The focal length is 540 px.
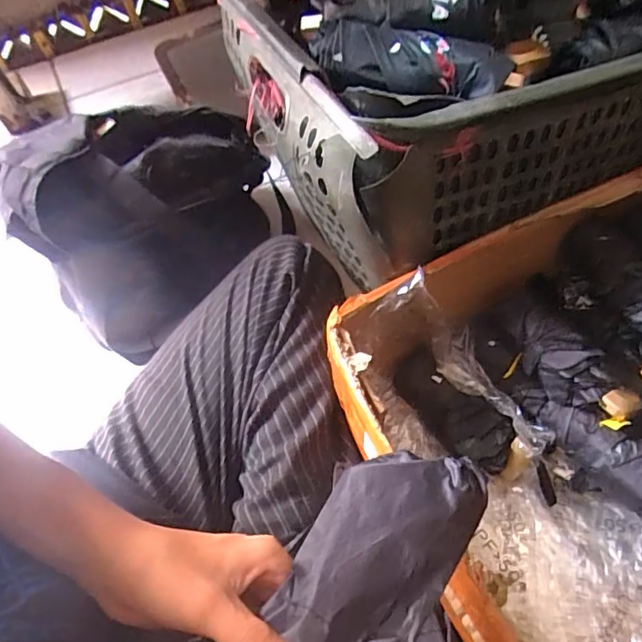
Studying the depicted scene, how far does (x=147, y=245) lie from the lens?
0.60 meters

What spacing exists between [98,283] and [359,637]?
0.48 meters

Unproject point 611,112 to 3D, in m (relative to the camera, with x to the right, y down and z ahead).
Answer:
(0.249, -0.177, 0.439)

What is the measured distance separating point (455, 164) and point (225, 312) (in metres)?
0.27

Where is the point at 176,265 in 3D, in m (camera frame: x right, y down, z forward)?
(-0.157, -0.060, 0.620)

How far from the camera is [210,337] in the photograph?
0.54 meters

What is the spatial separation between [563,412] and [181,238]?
1.422ft

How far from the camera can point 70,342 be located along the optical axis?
130.8cm

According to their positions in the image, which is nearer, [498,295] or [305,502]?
[305,502]

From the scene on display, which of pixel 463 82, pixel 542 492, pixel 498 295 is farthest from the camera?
pixel 498 295

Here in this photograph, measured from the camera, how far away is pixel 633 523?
1.621ft

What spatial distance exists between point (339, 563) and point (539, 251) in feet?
1.36

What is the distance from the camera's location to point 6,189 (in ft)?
1.88

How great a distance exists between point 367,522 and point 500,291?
365 millimetres

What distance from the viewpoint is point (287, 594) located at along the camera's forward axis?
282 mm

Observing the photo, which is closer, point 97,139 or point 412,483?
point 412,483

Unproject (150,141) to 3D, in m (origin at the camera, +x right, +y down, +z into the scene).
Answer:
(-0.179, -0.191, 0.606)

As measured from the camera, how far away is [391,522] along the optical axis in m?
0.29

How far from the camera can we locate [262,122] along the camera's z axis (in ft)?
1.70

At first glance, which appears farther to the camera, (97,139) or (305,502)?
(97,139)

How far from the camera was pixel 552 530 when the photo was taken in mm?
500

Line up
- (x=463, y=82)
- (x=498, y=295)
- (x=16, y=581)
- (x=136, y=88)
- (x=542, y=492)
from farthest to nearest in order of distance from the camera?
(x=136, y=88) > (x=498, y=295) > (x=542, y=492) > (x=463, y=82) > (x=16, y=581)

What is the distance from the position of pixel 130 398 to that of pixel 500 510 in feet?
1.23
